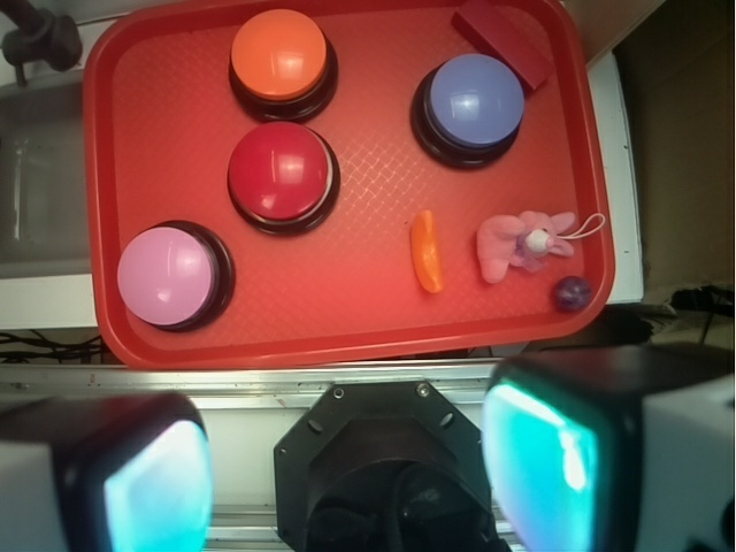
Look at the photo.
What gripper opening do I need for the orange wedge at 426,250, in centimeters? 2.1
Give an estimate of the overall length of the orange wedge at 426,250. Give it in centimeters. 5.9
